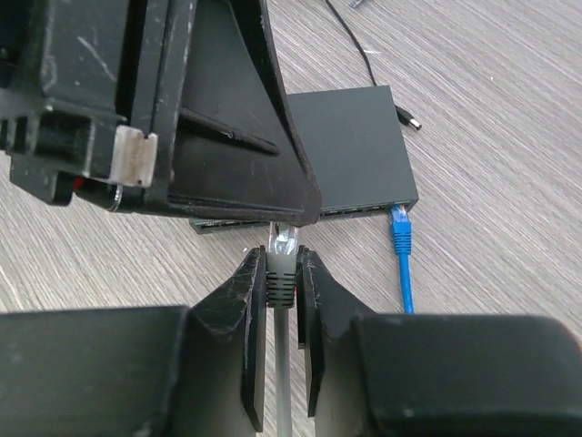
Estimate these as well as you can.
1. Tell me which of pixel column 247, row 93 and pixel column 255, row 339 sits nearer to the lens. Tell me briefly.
Looks like pixel column 255, row 339.
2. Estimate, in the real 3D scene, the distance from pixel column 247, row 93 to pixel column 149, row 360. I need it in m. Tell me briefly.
Around 0.087 metres, point to point.
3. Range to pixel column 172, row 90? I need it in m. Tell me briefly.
0.071 metres, roughly.
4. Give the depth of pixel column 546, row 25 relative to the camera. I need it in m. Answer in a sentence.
It's about 0.337 metres away.
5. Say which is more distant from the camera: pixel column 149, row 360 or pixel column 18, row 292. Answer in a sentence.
The farther one is pixel column 18, row 292.
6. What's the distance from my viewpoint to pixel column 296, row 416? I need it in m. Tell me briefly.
Depth: 0.217 metres.
